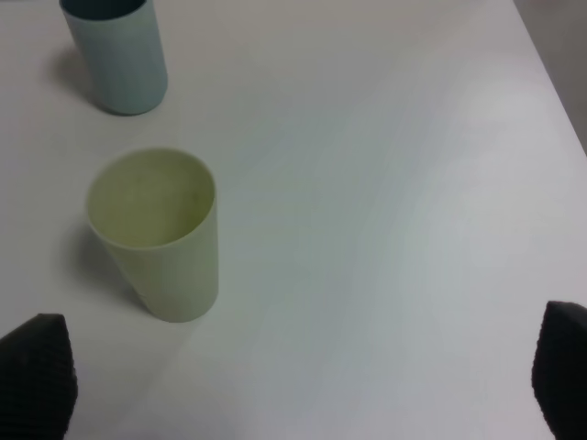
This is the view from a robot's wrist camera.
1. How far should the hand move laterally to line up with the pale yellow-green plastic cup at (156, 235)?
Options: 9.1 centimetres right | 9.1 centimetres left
9.1 centimetres left
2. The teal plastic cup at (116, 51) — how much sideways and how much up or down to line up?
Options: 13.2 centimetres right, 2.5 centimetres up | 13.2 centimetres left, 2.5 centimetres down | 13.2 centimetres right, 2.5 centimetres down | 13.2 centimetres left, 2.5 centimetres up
13.2 centimetres left, 2.5 centimetres up
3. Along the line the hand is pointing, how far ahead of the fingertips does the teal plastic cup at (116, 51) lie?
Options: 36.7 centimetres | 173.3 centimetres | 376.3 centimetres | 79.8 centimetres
36.7 centimetres
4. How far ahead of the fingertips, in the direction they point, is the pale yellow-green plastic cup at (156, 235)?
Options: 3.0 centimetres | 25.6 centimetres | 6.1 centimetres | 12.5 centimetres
25.6 centimetres
